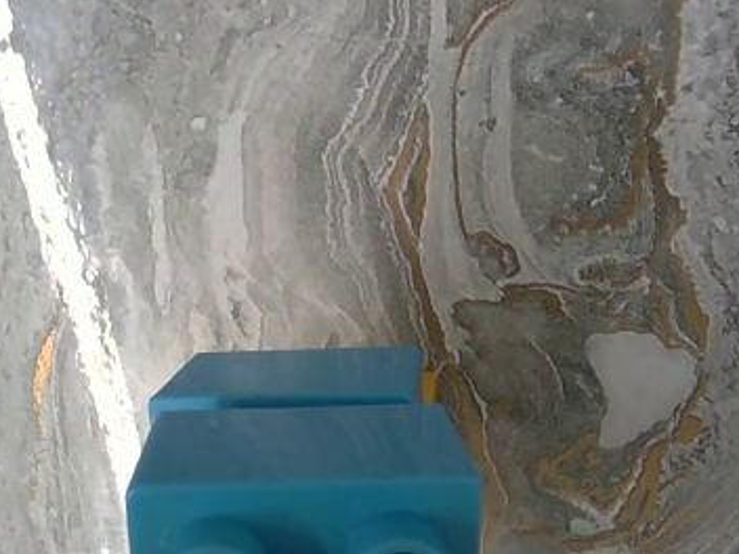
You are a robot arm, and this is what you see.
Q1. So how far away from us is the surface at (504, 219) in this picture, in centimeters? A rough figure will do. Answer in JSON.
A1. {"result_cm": 14}

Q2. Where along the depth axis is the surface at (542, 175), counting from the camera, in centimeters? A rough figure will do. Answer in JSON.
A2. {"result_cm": 14}

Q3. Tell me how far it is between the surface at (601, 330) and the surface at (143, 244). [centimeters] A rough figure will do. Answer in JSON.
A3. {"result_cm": 8}

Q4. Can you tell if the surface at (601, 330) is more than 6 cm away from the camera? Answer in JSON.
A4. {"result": true}

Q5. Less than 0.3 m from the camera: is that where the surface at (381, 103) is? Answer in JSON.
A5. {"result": true}

